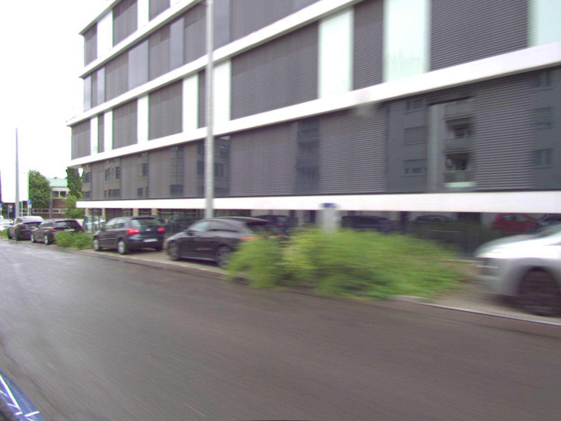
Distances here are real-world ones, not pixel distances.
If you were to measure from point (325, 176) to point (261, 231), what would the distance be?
20.2ft

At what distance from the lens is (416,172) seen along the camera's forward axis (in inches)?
432

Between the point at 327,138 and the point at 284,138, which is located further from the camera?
the point at 284,138

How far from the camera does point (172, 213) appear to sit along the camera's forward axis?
68.0ft

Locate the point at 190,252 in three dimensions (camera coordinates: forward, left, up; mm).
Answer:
(11090, 2847, -1294)

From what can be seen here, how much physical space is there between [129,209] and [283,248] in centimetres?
1973

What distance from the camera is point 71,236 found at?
1741 cm

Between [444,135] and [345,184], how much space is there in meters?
3.85

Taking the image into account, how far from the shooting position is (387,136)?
11.8 meters

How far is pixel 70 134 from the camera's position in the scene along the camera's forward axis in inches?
1257

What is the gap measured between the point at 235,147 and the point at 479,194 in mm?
10771

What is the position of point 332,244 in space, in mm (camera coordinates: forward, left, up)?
(6996, -1053, -655)

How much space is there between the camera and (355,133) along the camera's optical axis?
12575mm

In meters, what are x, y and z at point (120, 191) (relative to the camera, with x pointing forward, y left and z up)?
(25.10, 11.50, 1.33)

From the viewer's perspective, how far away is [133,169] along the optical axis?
23797 millimetres

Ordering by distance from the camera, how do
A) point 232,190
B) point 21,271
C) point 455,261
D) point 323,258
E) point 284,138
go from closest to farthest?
point 323,258
point 455,261
point 21,271
point 284,138
point 232,190

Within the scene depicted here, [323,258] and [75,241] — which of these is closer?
[323,258]

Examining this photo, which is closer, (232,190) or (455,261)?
(455,261)

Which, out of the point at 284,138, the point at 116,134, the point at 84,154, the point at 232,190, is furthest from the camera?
the point at 84,154

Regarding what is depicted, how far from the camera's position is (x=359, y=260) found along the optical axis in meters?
6.47

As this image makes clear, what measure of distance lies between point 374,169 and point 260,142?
5798 mm

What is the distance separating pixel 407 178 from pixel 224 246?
6148mm

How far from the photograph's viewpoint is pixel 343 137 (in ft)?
42.1
